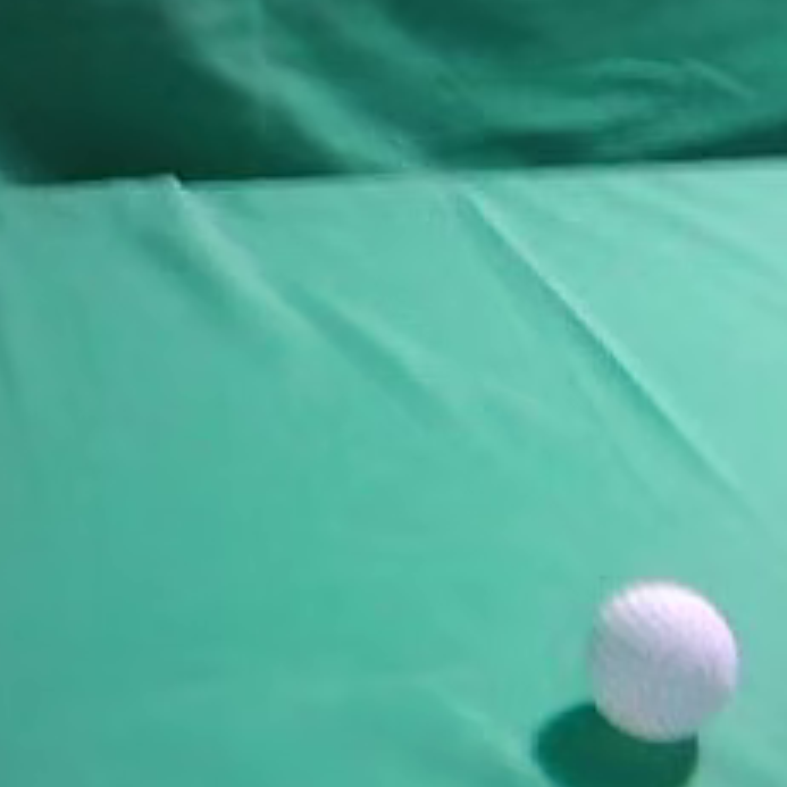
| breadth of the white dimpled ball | 4cm |
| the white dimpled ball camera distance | 42cm |
